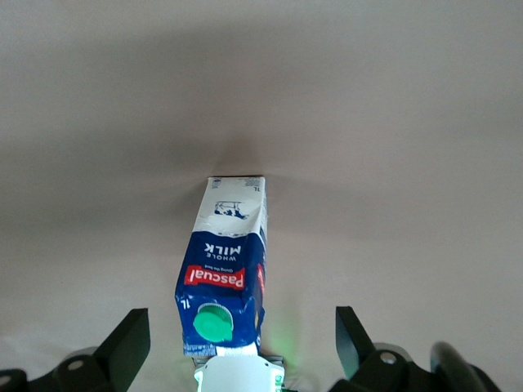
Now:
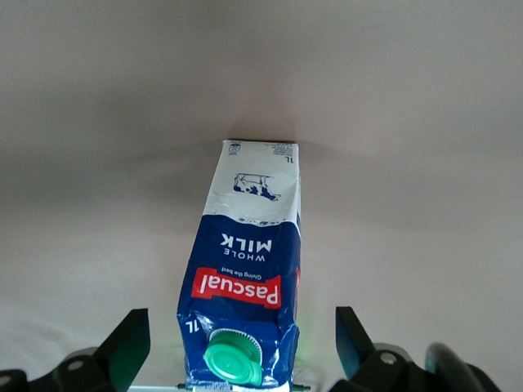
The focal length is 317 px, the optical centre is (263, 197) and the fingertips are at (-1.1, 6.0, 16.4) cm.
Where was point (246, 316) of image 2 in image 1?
[221, 294]
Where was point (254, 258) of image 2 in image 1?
[228, 258]
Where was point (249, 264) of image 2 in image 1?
[224, 262]
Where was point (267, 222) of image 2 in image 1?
[238, 234]
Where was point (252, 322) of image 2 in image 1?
[225, 297]
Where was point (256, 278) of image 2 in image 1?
[228, 271]
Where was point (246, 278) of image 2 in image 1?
[222, 271]
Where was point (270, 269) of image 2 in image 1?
[238, 264]
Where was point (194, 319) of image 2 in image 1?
[186, 299]
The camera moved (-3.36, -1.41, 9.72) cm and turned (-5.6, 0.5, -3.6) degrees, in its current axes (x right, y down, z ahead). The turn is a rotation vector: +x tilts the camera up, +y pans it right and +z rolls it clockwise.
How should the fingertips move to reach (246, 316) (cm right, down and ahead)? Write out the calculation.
In image 1: (221, 294)
Lens distortion: small
With the camera's turn undone = (221, 294) rotated by (5.6, -0.5, 3.6) degrees = (214, 258)
Disparity in y = 258 - 316 = -58 px
Pixels from centre = 258 - 197 = 61 px
Depth = (focal length × move down - pixels from centre × move ahead) / disparity = (317 × (-1.41) - 61 × 9.72) / (-58) = (-446.97 - 592.92) / (-58) = -1039.89 / (-58) = 17.9 cm
Right of the camera = (x - centre x) × depth / focal length = (246 - 263) × 17.9 / 317 = -1.0 cm
Down from the camera = (y - centre y) × depth / focal length = (316 - 197) × 17.9 / 317 = 6.7 cm
Offset = (right, down, depth) - fingertips = (-1.0, 6.7, 17.9) - (-1.1, 6.0, 16.4) = (0.1, 0.7, 1.5) cm
Would the fingertips close on that exact spot? maybe
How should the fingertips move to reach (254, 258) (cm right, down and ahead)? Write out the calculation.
In image 1: (228, 258)
Lens distortion: small
With the camera's turn undone = (228, 258) rotated by (5.6, -0.5, 3.6) degrees = (223, 224)
Disparity in y = 224 - 258 = -34 px
Pixels from centre = 224 - 197 = 27 px
Depth = (focal length × move down - pixels from centre × move ahead) / disparity = (317 × (-1.41) - 27 × 9.72) / (-34) = (-446.97 - 262.44) / (-34) = -709.41 / (-34) = 20.9 cm
Right of the camera = (x - centre x) × depth / focal length = (254 - 263) × 20.9 / 317 = -0.6 cm
Down from the camera = (y - centre y) × depth / focal length = (258 - 197) × 20.9 / 317 = 4.0 cm
Offset = (right, down, depth) - fingertips = (-0.6, 4.0, 20.9) - (-1.1, 6.0, 16.4) = (0.5, -2.0, 4.5) cm
Would the fingertips close on that exact spot? no
